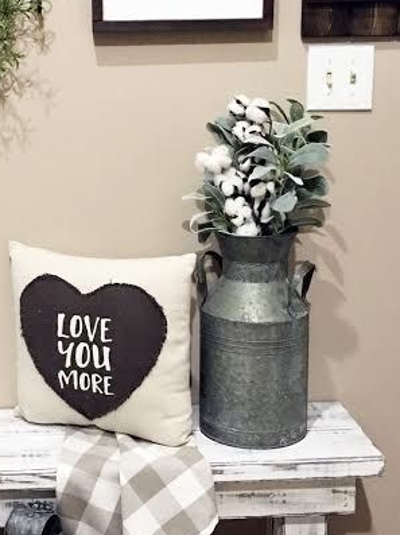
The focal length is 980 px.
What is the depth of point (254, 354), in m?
1.721
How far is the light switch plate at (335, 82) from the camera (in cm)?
182.7
